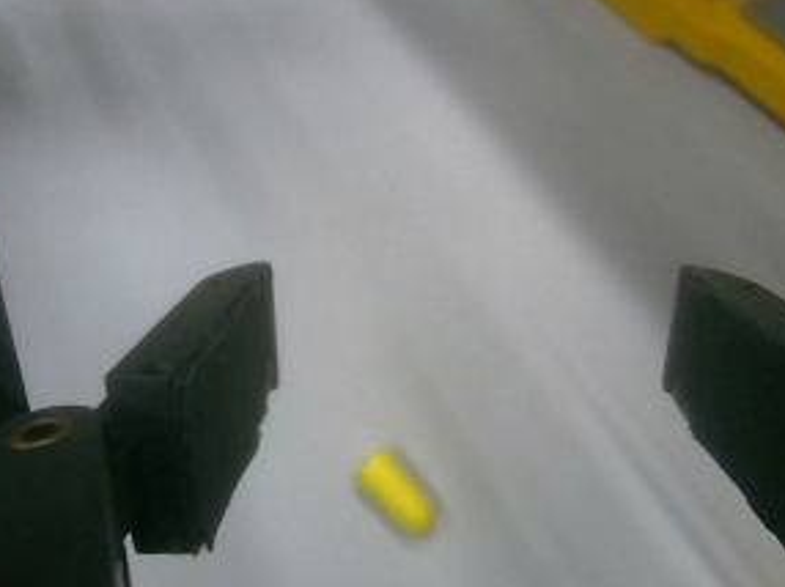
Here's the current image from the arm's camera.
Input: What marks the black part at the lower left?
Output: A round hole with a brass-coloured rim
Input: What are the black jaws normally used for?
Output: Gripping and picking up objects
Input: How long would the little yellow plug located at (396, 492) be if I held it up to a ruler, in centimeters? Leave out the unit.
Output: 2.6
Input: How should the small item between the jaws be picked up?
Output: Close the jaws gently around its sides so it isn't squashed or knocked away.
